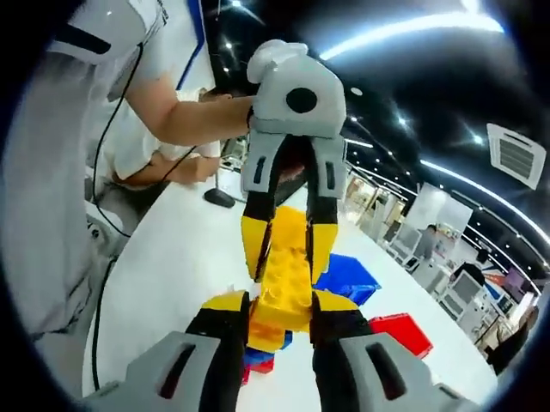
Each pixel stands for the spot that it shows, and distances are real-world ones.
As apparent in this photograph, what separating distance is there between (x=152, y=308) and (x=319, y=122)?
0.28 meters

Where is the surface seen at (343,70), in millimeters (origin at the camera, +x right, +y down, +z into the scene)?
(1054, -2263, 2223)

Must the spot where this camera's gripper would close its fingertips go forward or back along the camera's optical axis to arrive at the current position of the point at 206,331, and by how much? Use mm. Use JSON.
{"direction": "back", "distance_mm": 69}

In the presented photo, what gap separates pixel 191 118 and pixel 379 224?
1.55m

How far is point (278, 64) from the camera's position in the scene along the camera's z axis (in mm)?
98

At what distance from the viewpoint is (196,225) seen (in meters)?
0.38

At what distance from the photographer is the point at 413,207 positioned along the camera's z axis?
423.7cm

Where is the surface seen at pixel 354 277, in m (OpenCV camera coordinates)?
(0.183, 0.170, 0.392)

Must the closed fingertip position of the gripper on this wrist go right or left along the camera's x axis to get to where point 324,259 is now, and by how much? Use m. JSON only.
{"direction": "right", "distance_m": 0.022}

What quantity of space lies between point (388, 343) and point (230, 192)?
2.158 feet

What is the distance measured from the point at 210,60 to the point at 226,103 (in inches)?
183.92

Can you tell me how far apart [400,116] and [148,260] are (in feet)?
12.19

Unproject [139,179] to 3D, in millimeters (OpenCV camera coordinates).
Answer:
(-470, -94, 472)

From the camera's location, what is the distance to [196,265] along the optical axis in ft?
0.90

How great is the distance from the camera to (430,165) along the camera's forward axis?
3.05 meters

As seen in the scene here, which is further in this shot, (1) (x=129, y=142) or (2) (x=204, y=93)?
(2) (x=204, y=93)

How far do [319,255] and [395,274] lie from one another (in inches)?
32.34

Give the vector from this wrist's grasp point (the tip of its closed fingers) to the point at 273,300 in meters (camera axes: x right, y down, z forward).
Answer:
(-0.014, -0.004, -0.038)

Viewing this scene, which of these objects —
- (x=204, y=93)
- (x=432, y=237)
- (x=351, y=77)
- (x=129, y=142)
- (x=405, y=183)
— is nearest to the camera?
(x=129, y=142)

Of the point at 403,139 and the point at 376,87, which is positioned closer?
the point at 376,87

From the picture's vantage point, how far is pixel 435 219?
341.4 cm

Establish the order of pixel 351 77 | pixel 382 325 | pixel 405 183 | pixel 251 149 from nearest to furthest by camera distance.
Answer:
pixel 251 149
pixel 382 325
pixel 351 77
pixel 405 183

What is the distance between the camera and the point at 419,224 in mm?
3861

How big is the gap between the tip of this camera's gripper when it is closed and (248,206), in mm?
67

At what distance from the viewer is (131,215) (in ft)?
1.32

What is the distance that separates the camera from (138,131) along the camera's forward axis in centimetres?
36.8

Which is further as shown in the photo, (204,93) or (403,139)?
(403,139)
